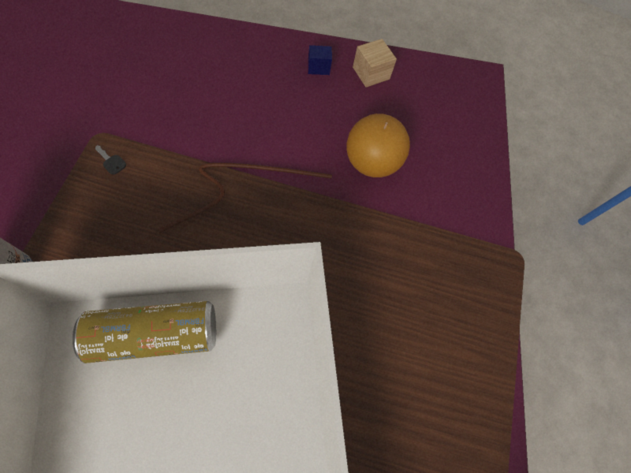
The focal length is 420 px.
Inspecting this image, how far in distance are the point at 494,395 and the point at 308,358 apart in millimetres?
216

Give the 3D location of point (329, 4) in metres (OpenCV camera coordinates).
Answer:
(0.064, -1.072, 1.955)

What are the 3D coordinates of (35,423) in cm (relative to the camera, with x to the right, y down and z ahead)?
(-28.3, 19.0, 42.9)

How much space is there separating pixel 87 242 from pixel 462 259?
18.30 inches

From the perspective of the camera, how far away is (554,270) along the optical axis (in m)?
1.532

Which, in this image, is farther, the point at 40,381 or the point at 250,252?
the point at 40,381

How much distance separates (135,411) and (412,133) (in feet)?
1.641

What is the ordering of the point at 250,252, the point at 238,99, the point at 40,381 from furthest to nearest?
the point at 238,99
the point at 40,381
the point at 250,252

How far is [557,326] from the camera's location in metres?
1.451

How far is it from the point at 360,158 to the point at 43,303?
39.8cm

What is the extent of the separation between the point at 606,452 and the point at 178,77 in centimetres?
158.0

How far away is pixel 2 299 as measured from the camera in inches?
15.31

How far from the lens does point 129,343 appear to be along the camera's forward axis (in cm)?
42.1

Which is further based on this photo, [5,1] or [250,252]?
[5,1]

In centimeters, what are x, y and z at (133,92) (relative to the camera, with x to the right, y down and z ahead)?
(-25.9, -20.5, 60.3)

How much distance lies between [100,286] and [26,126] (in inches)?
11.26

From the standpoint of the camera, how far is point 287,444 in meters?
0.443

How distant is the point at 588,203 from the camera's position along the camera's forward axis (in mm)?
1655

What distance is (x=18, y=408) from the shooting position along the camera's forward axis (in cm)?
40.2

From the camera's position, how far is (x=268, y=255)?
1.342 feet

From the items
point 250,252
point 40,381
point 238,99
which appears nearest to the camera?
point 250,252

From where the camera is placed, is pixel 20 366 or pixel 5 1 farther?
pixel 5 1

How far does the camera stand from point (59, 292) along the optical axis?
1.467 ft
